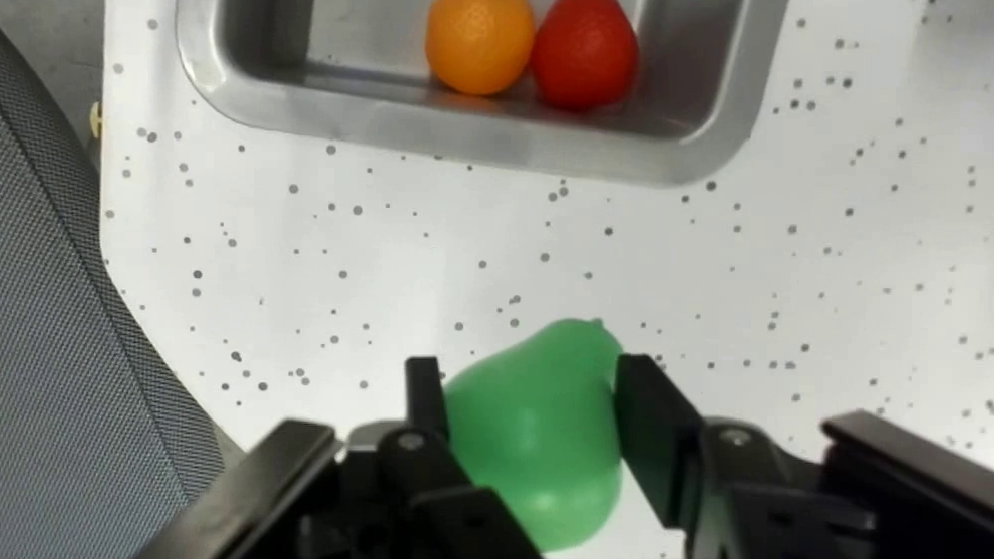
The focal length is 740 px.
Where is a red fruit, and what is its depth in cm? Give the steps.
Location: (586, 40)
Opposite edges: (531, 62), (632, 28)
Span in pixels = sqrt((632 - 531)**2 + (62 - 28)**2) = 107 px
Actual span ~ 3.4 cm
Distance = focal length * actual span / span in pixels = 740 * 3.4 / 107 = 23.5 cm
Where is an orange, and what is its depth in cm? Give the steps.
Location: (478, 42)
Opposite edges: (426, 35), (534, 35)
Span in pixels = 534 - 426 = 108 px
Actual span ~ 3.6 cm
Distance = focal length * actual span / span in pixels = 740 * 3.6 / 108 = 24.7 cm
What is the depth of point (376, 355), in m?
0.259
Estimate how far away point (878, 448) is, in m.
0.117
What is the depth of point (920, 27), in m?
0.218
